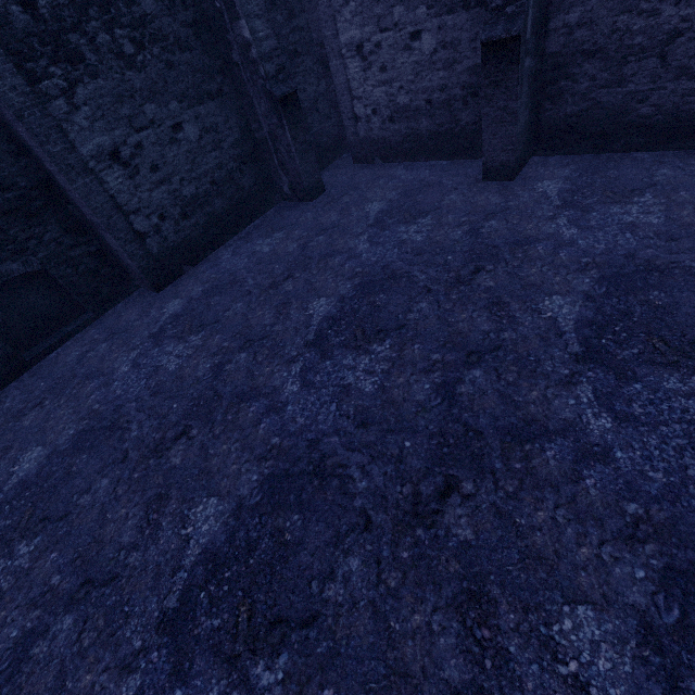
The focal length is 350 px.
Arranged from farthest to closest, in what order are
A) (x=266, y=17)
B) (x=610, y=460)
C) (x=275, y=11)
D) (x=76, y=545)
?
(x=275, y=11), (x=266, y=17), (x=76, y=545), (x=610, y=460)

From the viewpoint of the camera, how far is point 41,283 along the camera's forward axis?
6828 mm

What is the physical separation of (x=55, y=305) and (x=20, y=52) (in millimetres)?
4164

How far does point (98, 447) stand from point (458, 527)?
185 inches

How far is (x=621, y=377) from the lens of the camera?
11.3ft

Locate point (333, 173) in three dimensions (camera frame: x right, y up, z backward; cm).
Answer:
(-38, 494, -984)

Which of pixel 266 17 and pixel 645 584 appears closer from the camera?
pixel 645 584

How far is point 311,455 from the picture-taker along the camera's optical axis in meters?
3.77

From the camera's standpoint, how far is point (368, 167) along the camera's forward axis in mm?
9398

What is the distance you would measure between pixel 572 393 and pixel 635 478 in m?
0.88

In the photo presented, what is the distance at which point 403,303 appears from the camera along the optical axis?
5.11m

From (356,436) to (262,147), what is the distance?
7.76 meters

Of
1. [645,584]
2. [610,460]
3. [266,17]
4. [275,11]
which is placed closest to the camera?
[645,584]

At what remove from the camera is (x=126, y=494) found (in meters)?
4.06

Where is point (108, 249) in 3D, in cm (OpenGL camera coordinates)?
(-501, 206, -727)

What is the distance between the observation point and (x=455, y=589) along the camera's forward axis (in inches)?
104

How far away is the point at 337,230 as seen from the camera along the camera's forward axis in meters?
7.31

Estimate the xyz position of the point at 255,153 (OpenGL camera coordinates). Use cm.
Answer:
(-223, 471, -845)

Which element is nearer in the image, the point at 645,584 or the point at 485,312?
the point at 645,584

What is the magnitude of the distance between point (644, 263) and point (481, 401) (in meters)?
2.94

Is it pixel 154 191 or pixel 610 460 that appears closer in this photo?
pixel 610 460

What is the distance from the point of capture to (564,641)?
7.54 ft

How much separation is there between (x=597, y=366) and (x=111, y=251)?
872 cm
